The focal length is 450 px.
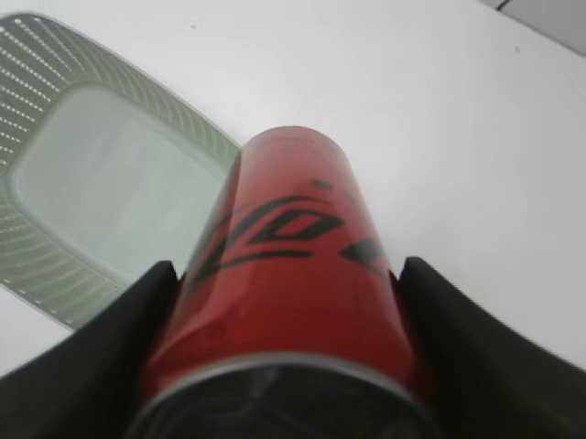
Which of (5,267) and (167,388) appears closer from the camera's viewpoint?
(167,388)

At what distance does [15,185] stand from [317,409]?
1.216 ft

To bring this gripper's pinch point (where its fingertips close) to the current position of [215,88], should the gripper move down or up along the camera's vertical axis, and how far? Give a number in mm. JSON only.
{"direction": "up", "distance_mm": 120}

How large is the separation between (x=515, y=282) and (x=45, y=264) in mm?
369

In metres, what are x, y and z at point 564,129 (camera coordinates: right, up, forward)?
(0.226, 0.062, 0.379)

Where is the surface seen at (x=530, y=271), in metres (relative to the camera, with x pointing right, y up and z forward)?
(0.195, -0.057, 0.376)

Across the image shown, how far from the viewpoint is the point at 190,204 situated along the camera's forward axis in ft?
1.198

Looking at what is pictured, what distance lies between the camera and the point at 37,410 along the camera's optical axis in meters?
0.060

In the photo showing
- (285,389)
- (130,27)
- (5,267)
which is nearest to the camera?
(285,389)

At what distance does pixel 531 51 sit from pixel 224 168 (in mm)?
274

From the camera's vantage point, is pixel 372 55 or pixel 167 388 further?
pixel 372 55

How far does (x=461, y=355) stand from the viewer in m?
0.082

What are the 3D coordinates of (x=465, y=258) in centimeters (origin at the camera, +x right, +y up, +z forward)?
(14.1, -4.6, 37.4)

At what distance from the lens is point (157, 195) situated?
365mm

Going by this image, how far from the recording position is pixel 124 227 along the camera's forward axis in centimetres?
36.4

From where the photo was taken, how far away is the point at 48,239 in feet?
1.171

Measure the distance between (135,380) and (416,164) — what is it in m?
0.325

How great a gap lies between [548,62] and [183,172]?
31.7cm

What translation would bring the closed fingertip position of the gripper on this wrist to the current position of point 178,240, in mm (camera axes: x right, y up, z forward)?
(-93, -6, 243)

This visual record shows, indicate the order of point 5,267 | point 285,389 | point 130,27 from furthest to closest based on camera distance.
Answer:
point 130,27
point 5,267
point 285,389

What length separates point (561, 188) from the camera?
378mm

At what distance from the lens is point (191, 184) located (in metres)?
0.365

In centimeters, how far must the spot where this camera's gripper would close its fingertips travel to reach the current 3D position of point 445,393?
4.6

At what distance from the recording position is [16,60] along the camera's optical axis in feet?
1.051

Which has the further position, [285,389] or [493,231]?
[493,231]

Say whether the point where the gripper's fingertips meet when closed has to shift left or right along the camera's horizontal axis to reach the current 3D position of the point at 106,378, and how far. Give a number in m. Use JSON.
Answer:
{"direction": "left", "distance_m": 0.029}
